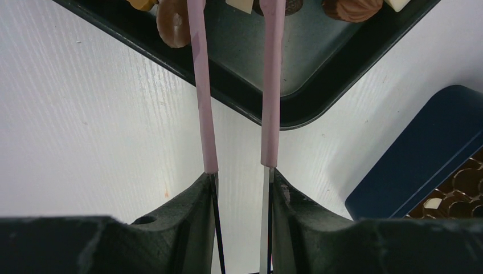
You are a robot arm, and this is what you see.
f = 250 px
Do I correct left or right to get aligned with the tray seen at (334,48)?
From what I can see, right.

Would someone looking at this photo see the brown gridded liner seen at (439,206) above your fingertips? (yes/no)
No.

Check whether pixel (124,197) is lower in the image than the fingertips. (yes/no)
Yes.

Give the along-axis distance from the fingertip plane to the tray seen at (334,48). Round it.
4 inches from the fingertips.

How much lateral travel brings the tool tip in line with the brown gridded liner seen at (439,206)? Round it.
9 inches to the right, approximately.

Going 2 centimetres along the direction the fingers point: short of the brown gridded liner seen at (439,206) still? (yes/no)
Yes

